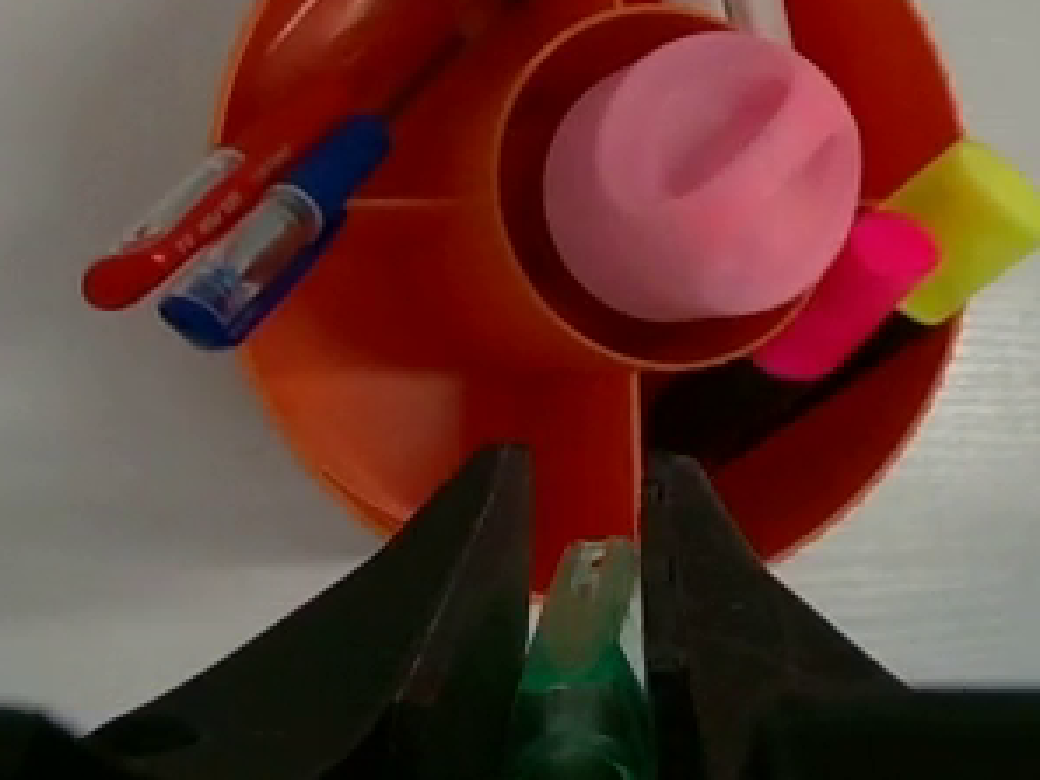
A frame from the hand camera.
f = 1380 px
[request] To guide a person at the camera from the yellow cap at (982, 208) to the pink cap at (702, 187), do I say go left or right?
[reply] left
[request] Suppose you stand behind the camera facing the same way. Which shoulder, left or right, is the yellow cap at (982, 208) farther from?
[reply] left
